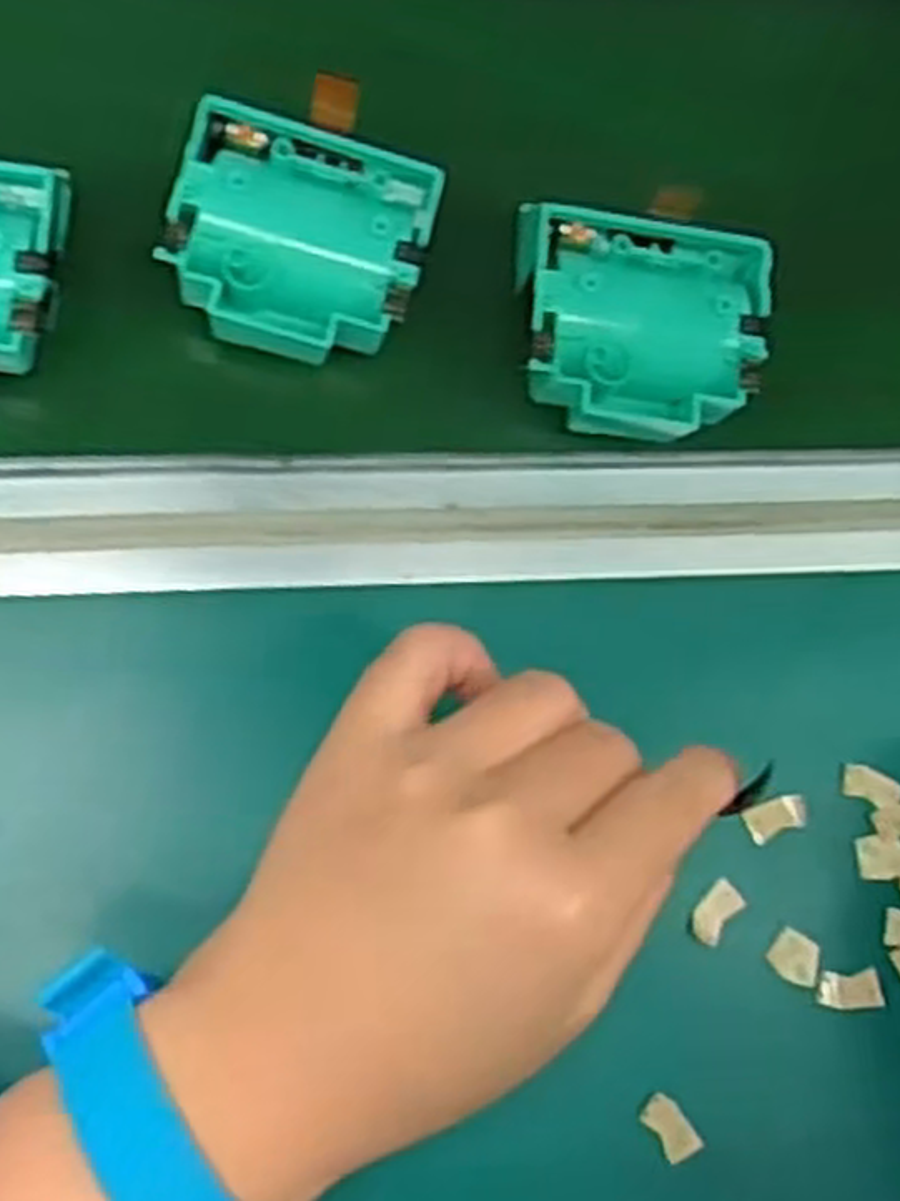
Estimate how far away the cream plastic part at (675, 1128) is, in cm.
39.5
